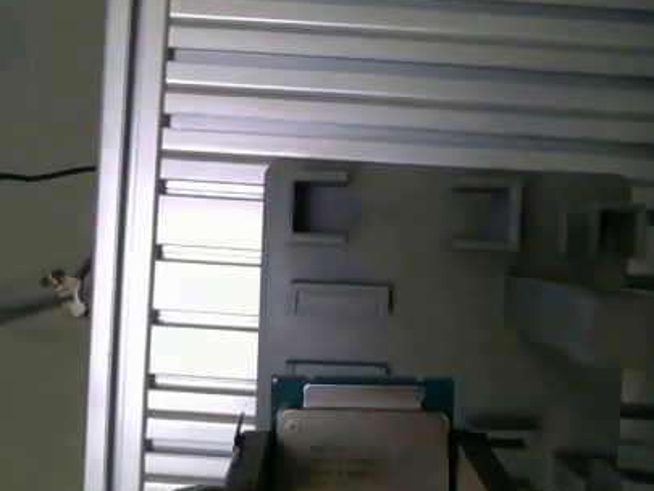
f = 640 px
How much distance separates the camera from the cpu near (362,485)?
about 15.5 centimeters
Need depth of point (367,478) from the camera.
about 15.5 centimeters
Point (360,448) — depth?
about 15.5 centimeters
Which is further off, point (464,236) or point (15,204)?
point (15,204)
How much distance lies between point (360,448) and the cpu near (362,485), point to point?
about 0.9 centimeters
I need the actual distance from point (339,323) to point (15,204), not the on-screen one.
about 102.3 centimeters
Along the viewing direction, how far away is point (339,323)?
about 37.8 centimeters
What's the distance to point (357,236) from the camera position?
about 37.9 centimeters
